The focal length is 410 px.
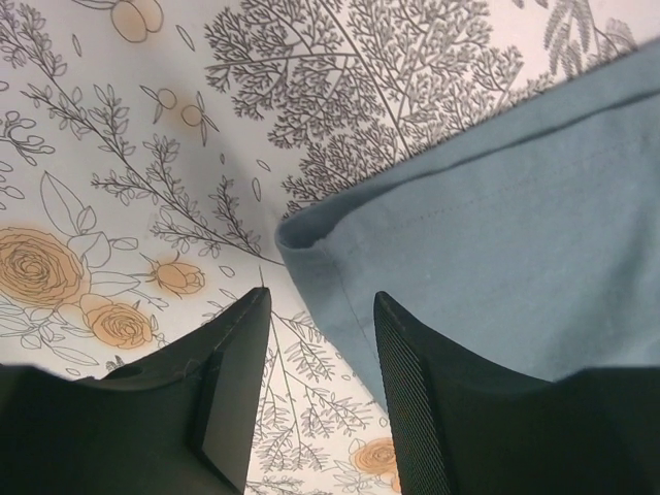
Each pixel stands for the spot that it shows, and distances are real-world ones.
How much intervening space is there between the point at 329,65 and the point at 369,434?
7.87 inches

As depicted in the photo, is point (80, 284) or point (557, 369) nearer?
point (80, 284)

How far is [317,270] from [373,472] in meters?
0.166

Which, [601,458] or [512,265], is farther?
[512,265]

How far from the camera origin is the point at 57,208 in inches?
5.76

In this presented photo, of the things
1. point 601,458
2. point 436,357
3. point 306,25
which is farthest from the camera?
point 306,25

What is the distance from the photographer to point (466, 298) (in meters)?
0.184

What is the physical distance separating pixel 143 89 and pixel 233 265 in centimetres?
7.2

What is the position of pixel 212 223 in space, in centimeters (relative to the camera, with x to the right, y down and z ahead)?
(-4.2, -1.1, 15.4)

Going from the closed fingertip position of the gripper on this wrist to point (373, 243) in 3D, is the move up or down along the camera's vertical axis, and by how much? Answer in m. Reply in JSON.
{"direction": "up", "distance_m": 0.021}

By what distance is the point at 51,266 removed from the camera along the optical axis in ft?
0.523

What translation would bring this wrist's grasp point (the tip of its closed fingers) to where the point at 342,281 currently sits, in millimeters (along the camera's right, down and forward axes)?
(10, -5, 23)

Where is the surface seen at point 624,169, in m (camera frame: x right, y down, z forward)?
(0.117, -0.032, 0.154)

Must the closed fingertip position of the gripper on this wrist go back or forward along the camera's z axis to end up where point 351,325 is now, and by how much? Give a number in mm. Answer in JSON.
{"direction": "forward", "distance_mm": 38}

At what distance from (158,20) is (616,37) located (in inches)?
5.64

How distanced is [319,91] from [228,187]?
0.047 metres

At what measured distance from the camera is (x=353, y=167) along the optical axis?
0.146 meters

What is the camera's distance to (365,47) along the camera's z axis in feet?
0.411

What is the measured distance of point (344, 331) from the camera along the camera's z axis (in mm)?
189

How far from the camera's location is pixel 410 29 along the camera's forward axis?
123 millimetres

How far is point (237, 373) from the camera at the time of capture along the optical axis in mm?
96

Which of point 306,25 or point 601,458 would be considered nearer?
point 601,458

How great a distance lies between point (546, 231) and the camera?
167mm

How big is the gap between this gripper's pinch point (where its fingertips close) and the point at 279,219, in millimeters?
34

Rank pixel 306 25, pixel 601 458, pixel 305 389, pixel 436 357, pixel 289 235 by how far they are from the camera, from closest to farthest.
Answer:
pixel 601 458, pixel 436 357, pixel 306 25, pixel 289 235, pixel 305 389

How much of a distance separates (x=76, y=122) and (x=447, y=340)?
0.432 ft

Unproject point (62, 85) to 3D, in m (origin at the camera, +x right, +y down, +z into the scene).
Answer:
(-0.081, -0.052, 0.125)
